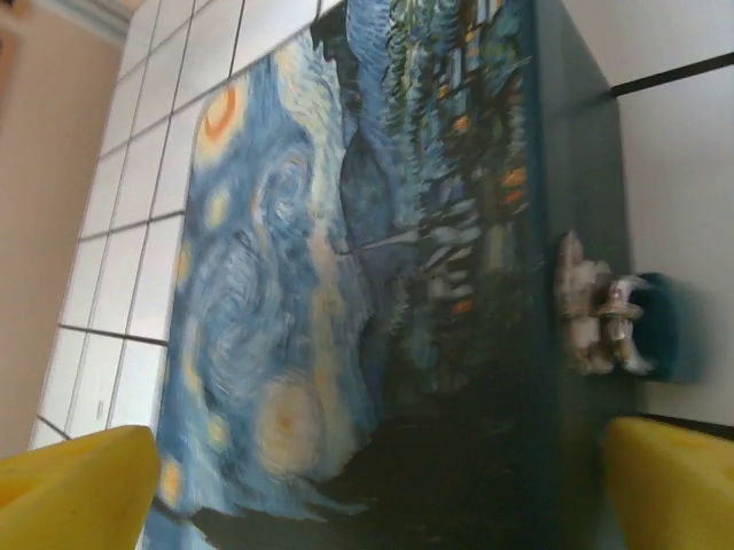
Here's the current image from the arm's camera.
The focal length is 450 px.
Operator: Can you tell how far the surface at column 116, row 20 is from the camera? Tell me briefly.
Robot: About 61.6 centimeters.
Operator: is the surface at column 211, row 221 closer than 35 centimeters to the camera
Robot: Yes.
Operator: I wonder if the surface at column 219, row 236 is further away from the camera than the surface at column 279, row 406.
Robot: Yes.
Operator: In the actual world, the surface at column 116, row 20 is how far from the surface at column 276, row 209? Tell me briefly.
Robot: Roughly 67.8 centimeters in a straight line.
